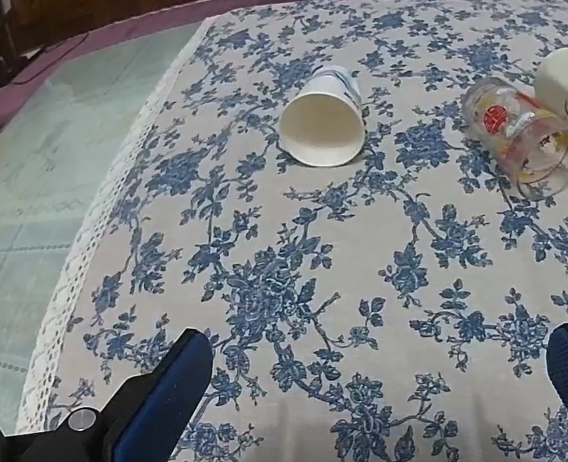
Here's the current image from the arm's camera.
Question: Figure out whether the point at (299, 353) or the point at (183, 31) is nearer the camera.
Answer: point at (299, 353)

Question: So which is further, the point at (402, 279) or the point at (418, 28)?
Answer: point at (418, 28)

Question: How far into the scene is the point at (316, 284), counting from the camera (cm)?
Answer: 27.5

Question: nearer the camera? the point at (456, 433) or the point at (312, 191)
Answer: point at (456, 433)

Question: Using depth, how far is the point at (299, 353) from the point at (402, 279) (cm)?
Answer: 8.2

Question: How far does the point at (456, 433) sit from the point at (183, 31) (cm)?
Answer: 74.0

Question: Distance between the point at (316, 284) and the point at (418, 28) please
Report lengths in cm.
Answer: 43.3

